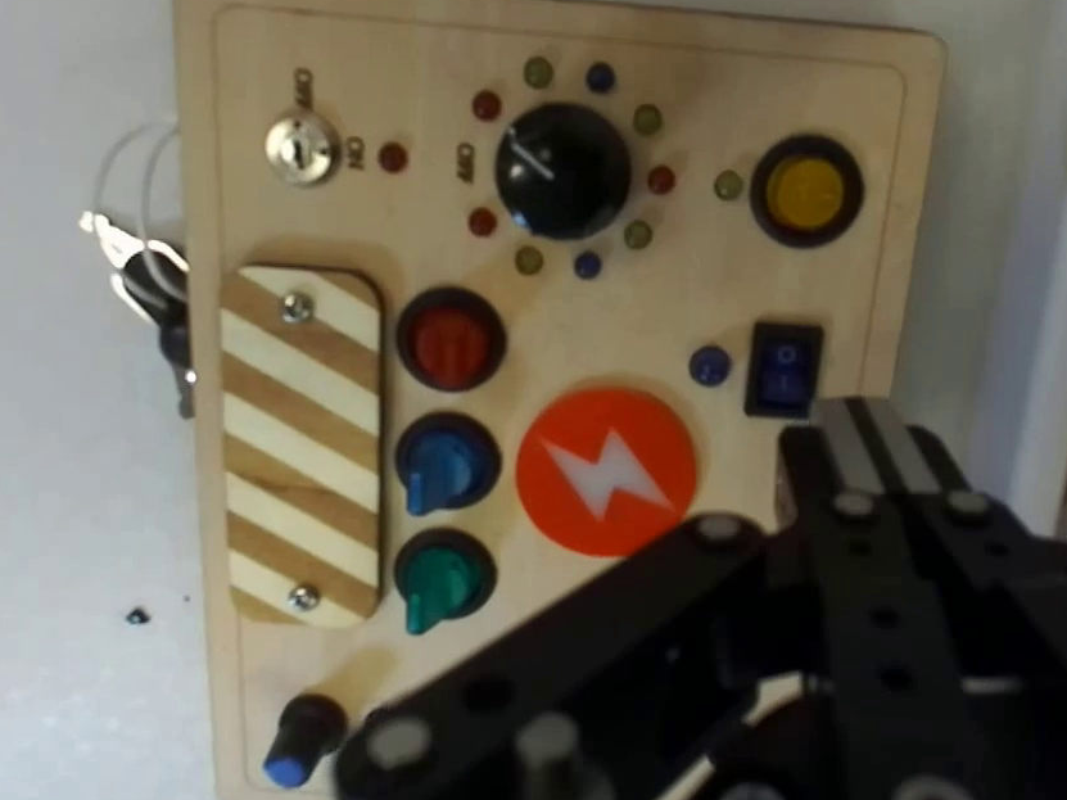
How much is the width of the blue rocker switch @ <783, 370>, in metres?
It measures about 0.015 metres.
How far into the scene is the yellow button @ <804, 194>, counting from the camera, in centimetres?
Looks like 19.0 centimetres.
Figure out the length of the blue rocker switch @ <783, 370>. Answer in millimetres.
close to 21 millimetres
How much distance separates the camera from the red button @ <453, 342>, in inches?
Its depth is about 7.7 inches.
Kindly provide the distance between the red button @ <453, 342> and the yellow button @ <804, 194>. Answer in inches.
It comes to 3.1 inches.
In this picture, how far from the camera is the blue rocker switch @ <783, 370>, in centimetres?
About 20.1 centimetres from the camera.
